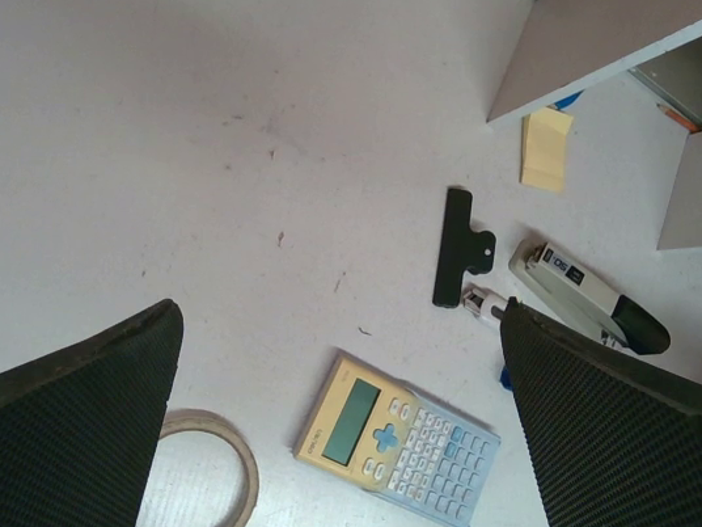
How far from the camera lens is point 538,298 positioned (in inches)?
18.68

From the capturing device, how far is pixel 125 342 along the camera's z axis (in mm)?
109

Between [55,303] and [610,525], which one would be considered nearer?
[610,525]

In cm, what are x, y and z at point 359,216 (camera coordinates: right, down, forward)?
(0.7, -3.7, 40.5)

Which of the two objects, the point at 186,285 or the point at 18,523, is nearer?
the point at 18,523

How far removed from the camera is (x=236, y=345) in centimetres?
36.1

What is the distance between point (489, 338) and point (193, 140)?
0.290 meters

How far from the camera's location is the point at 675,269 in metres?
0.553

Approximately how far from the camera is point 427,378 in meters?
0.421

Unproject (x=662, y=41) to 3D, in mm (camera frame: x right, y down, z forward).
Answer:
(190, -136, 309)

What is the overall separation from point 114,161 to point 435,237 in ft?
0.822

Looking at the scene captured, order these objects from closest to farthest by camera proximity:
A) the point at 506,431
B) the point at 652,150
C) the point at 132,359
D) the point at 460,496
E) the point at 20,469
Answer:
the point at 20,469 < the point at 132,359 < the point at 460,496 < the point at 506,431 < the point at 652,150

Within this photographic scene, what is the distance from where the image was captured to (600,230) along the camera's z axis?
512 millimetres

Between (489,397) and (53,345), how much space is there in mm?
335

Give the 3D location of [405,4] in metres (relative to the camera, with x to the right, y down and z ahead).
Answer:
(0.047, -0.222, 0.434)

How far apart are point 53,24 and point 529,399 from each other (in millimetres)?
362

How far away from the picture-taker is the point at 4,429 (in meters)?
0.074

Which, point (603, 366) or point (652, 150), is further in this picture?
point (652, 150)

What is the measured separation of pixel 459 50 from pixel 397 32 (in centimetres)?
6.2

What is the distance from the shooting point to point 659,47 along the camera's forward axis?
0.315 metres

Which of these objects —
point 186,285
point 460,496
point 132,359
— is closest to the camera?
point 132,359

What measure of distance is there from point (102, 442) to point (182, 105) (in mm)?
300

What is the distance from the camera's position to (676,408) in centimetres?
7.3
